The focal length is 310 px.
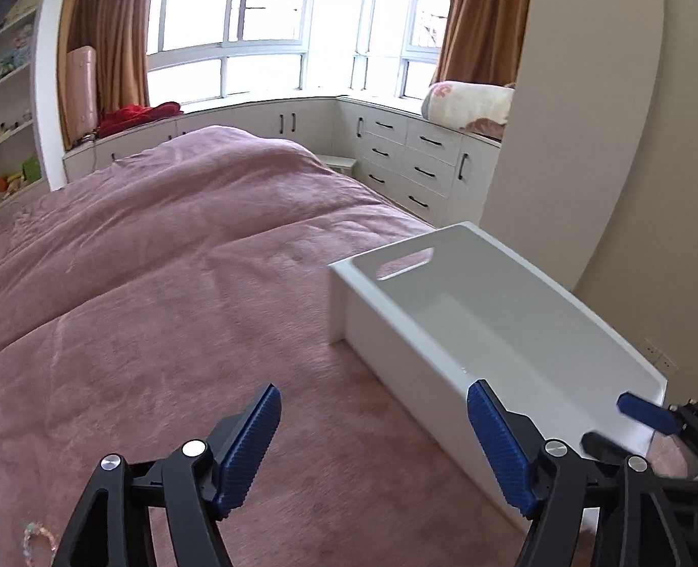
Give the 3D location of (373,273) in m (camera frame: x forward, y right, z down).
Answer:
(0.289, 0.023, -0.009)

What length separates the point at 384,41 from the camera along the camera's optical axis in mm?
2044

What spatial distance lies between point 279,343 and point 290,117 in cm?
187.4

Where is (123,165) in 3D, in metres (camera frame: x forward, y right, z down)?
(0.863, -0.831, -0.447)

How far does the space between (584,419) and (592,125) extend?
0.707 metres

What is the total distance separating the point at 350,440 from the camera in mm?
232

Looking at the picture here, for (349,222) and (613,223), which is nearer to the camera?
(349,222)

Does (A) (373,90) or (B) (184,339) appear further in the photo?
(A) (373,90)

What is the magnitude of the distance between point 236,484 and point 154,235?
19.96 inches

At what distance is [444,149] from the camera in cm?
132.1

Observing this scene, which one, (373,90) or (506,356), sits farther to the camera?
(373,90)

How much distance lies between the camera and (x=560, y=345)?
0.261 m

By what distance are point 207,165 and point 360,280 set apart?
1.833 feet

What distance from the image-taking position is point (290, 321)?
1.095ft

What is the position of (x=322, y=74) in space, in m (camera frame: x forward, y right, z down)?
(2.275, -0.267, -1.831)

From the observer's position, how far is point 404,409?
10.08 inches

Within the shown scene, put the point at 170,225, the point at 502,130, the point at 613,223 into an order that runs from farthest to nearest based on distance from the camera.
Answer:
1. the point at 502,130
2. the point at 613,223
3. the point at 170,225

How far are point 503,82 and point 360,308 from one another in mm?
1840

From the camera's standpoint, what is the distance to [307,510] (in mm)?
186

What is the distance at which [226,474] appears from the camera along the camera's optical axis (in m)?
0.064

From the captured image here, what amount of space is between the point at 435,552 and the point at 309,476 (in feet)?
0.382

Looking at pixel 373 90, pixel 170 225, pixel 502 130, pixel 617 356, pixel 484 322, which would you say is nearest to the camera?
pixel 617 356

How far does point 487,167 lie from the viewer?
45.71 inches
